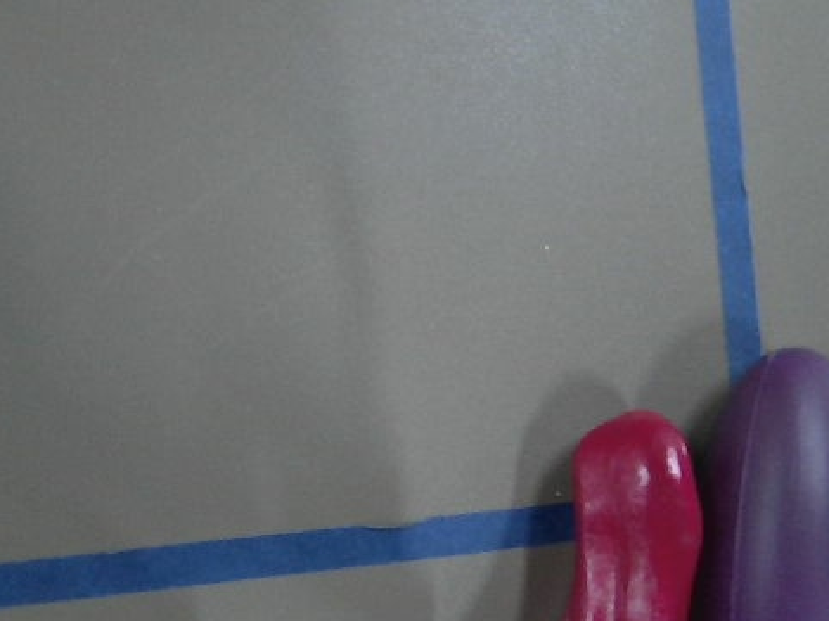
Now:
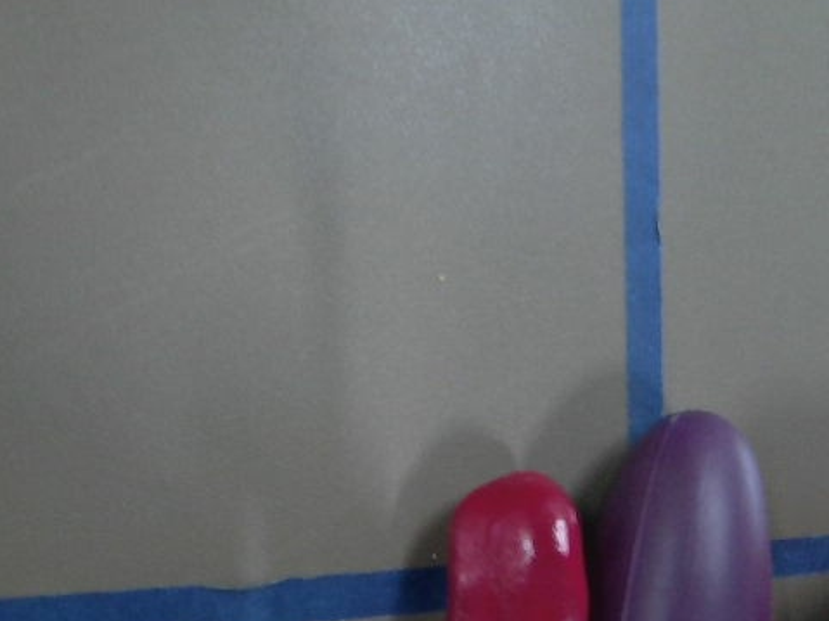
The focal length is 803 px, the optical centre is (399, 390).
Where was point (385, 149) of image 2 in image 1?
[488, 140]
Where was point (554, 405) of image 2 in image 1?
[657, 353]
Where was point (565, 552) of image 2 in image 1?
[678, 476]
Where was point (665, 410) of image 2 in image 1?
[763, 350]
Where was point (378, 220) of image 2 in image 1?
[486, 203]
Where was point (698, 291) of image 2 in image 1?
[787, 238]
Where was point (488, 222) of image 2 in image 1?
[585, 194]
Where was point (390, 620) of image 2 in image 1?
[523, 550]
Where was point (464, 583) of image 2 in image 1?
[590, 509]
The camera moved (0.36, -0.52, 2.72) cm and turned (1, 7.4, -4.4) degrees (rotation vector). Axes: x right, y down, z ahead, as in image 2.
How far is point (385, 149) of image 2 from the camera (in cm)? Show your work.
Match in image 1: (488, 140)
Lens distortion: small
Without the rotation = (488, 140) rotated by (-1, -7.4, 4.4) degrees = (402, 161)
Disparity in x = 402 - 385 = 17 px
Pixels from centre = 402 - 399 = 3 px
Depth = (focal length · move right - pixels from centre · move ahead) / disparity = (803 · 0.36 - 3 · 2.72) / 17 = (289.08 - 8.16) / 17 = 280.92 / 17 = 16.5 cm
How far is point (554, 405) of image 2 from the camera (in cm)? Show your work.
Match in image 1: (657, 353)
Lens distortion: small
Without the rotation = (657, 353) rotated by (-1, -7.4, 4.4) degrees = (548, 383)
Disparity in y = 383 - 405 = -22 px
Pixels from centre = 383 - 390 = -7 px
Depth = (focal length · move down - pixels from centre · move ahead) / disparity = (803 · (-0.52) - (-7) · 2.72) / (-22) = (-417.56 - (-19.04)) / (-22) = -398.52 / (-22) = 18.1 cm
